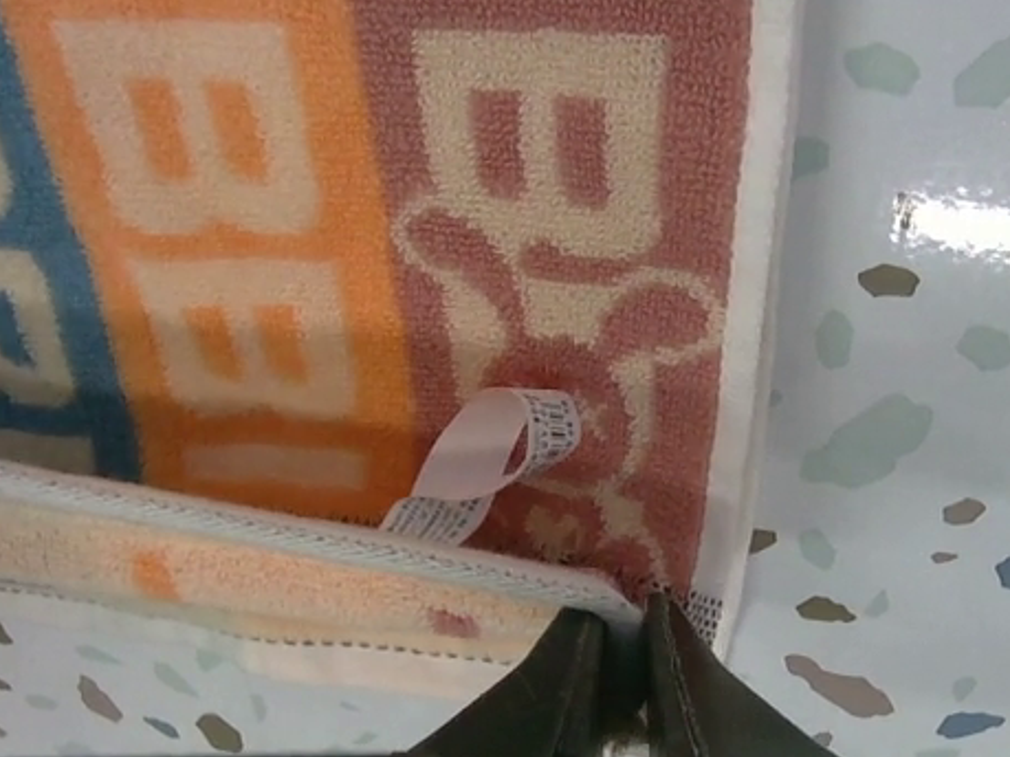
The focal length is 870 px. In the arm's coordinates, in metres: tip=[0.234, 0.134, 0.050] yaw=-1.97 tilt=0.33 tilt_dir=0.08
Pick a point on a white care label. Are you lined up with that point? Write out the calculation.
White care label: at (478, 458)
Going straight down, the gripper lands at: (655, 506)
Error right in the picture ≈ -0.027 m
Error up in the picture ≈ 0.023 m
Picture right, in the arm's axes = (cos(yaw), sin(yaw)) = (cos(-1.97), sin(-1.97)) = (-0.389, -0.921)
Picture up, in the arm's axes = (-sin(yaw), cos(yaw)) = (0.921, -0.389)
Move = error right × picture right + error up × picture up = -0.027 × (-0.389, -0.921) + 0.023 × (0.921, -0.389) = (0.032, 0.016) m
Target = tip + move = (0.234, 0.134) + (0.032, 0.016) = (0.266, 0.150) m
Length of the move = √(0.032² + 0.016²) = 0.036 m
Lined up (within 0.02 m)? 0.036 ≥ 0.02, so no
